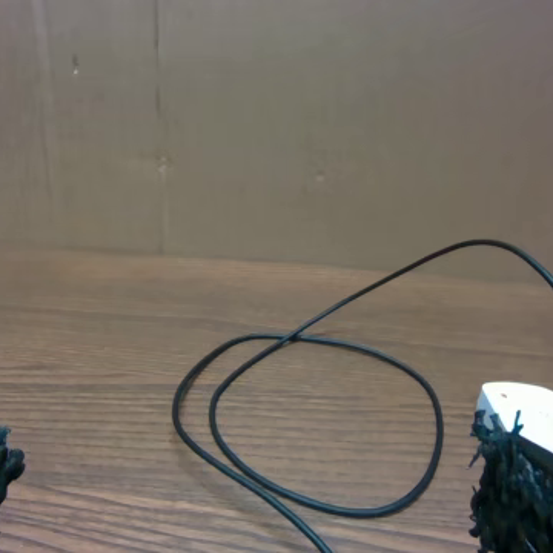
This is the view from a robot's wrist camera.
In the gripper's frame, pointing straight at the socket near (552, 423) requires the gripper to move down.
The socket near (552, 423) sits 11.5 inches from the camera.
